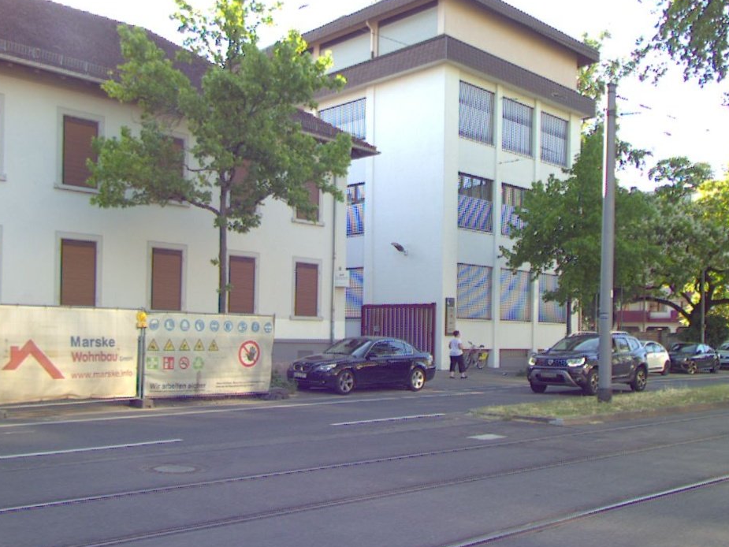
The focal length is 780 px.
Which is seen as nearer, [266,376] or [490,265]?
[266,376]

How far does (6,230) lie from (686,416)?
53.4ft

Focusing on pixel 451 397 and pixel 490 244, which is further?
pixel 490 244

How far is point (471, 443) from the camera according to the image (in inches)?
411

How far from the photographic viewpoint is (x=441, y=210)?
3271 cm

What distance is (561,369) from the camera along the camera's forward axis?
69.7 ft

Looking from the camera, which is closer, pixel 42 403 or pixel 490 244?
pixel 42 403

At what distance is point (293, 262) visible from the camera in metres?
26.7

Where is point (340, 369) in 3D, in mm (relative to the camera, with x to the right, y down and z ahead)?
(-672, 2418, 20234)

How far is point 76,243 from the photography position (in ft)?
68.6

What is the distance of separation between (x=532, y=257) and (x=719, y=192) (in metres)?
25.8

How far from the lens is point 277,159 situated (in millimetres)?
18079

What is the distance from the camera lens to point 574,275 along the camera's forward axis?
30.8 m

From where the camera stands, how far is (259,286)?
25615 millimetres

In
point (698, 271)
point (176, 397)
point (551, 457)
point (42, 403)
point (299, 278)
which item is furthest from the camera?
point (698, 271)

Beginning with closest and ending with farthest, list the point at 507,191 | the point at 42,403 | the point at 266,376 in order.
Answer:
the point at 42,403 → the point at 266,376 → the point at 507,191

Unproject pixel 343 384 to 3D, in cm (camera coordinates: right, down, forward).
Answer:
(-58, 281, 2029)

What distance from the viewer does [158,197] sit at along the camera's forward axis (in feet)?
68.0

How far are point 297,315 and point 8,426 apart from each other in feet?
51.9

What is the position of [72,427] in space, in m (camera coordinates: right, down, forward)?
(-4.28, 2.17, 10.96)

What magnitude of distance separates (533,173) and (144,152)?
77.1 feet

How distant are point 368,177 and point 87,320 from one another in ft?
71.6

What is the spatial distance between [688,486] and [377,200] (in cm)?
2754
